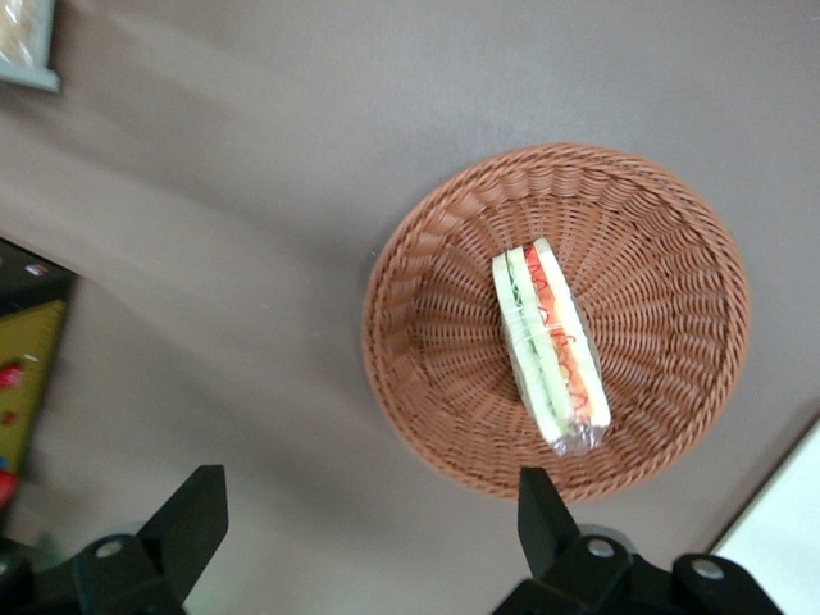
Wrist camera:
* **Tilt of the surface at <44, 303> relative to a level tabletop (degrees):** 87 deg
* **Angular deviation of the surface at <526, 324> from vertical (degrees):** 46 deg
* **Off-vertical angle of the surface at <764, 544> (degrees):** 90 deg
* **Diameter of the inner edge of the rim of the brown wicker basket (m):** 0.274 m
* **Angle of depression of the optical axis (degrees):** 75 deg
